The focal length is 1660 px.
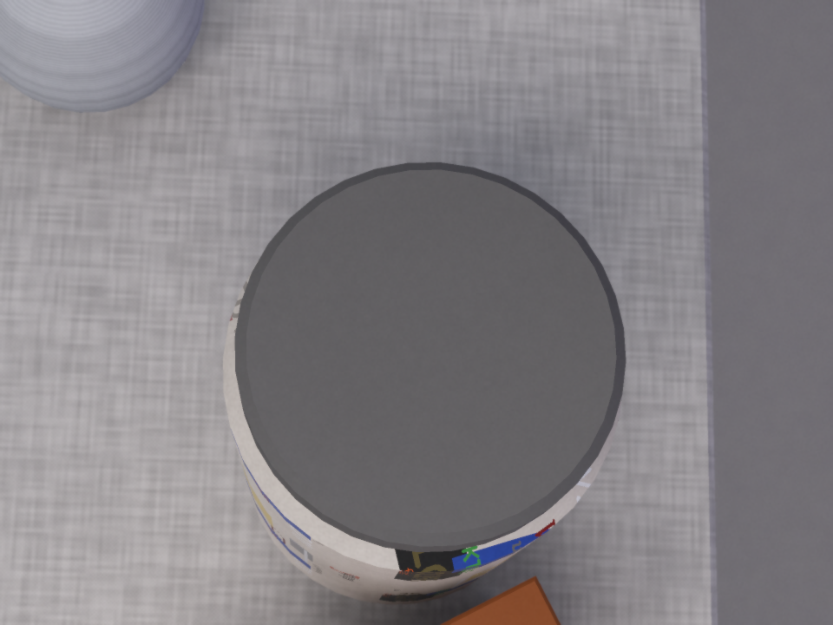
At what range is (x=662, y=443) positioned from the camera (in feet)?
1.348

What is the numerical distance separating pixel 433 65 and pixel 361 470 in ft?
0.593

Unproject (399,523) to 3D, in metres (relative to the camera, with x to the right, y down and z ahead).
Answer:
(-0.003, 0.035, 0.272)

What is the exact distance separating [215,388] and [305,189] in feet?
0.182

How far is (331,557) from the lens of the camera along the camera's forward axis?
0.308 metres

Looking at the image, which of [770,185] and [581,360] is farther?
[770,185]

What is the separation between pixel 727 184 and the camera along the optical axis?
140.9 cm

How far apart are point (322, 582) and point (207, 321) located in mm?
72

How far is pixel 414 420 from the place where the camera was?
0.276m

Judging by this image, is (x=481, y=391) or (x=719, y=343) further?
(x=719, y=343)

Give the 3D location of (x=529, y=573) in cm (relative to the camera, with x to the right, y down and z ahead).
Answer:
(2.7, 6.3, 40.2)

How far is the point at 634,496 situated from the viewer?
1.336 ft

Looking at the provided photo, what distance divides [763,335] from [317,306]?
3.753 ft

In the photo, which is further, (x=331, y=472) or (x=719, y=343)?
(x=719, y=343)

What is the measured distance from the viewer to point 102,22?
0.373m

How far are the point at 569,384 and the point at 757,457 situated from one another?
1.114 m

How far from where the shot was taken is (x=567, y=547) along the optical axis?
404 mm

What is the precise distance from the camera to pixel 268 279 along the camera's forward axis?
0.279 m

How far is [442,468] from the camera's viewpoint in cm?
27.4

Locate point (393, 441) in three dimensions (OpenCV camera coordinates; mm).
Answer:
(-4, 21, 275)

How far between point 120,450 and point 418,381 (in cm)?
14.6
